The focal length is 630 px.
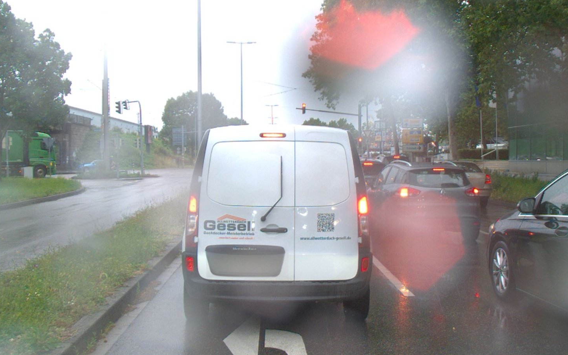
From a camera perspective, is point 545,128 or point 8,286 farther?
point 545,128

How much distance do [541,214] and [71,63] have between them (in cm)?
3142

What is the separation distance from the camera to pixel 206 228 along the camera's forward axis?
551 cm

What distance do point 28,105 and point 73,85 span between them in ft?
8.06

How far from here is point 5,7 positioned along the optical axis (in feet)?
101

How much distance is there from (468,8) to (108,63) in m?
40.2

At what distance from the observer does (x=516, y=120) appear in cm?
4820

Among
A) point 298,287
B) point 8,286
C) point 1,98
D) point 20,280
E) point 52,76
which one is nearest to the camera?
point 298,287

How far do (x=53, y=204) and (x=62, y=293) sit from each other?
18816mm

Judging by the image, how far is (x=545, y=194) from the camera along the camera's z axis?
20.4 feet

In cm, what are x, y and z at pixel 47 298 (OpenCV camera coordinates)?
(-206, 101, 556)

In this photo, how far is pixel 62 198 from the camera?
28394 millimetres

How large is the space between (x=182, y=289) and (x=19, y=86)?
2894 cm

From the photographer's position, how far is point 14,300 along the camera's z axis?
19.2ft

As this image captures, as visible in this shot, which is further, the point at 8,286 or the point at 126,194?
the point at 8,286

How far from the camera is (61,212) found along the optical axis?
66.0 feet

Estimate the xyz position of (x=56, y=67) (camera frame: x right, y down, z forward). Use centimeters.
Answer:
(-1148, -530, 3189)

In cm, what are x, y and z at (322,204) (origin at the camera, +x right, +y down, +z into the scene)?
(33, 23, 551)

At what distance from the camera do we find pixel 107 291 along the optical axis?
20.7 ft

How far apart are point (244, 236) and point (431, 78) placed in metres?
28.5

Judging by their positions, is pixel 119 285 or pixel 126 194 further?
pixel 119 285

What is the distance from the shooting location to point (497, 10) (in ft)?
71.6

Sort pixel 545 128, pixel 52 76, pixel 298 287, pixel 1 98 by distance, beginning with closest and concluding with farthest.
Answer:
pixel 298 287, pixel 52 76, pixel 1 98, pixel 545 128
